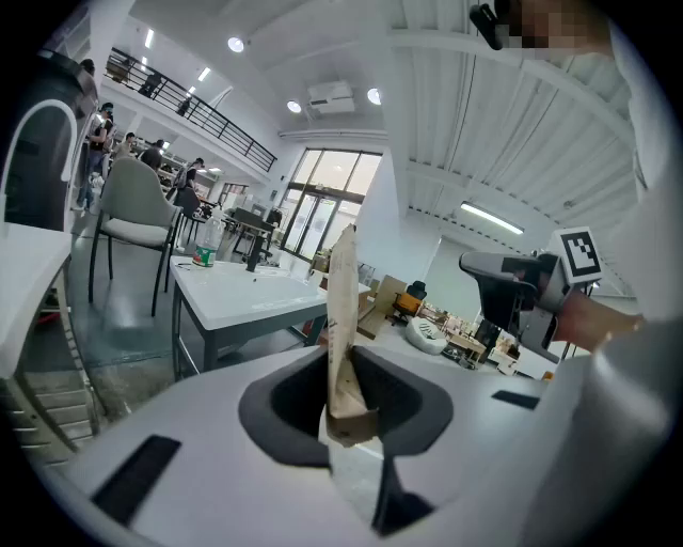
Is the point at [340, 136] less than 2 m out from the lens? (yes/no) no
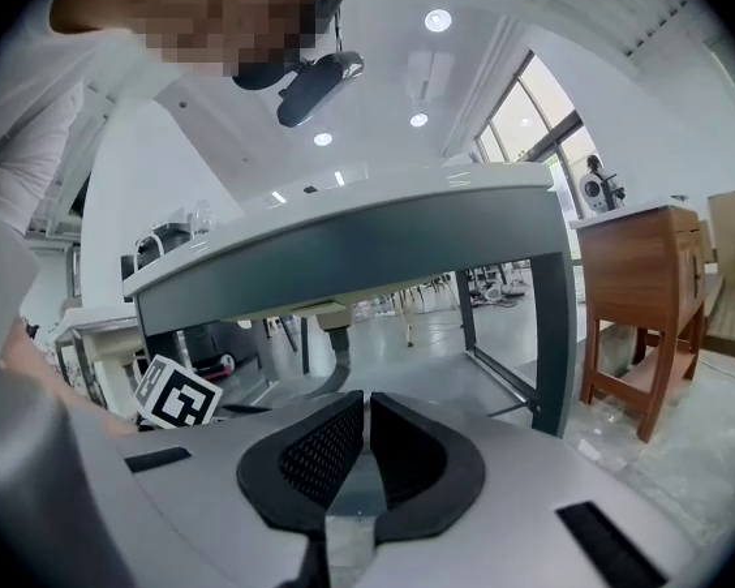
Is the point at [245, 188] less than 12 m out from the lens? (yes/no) yes
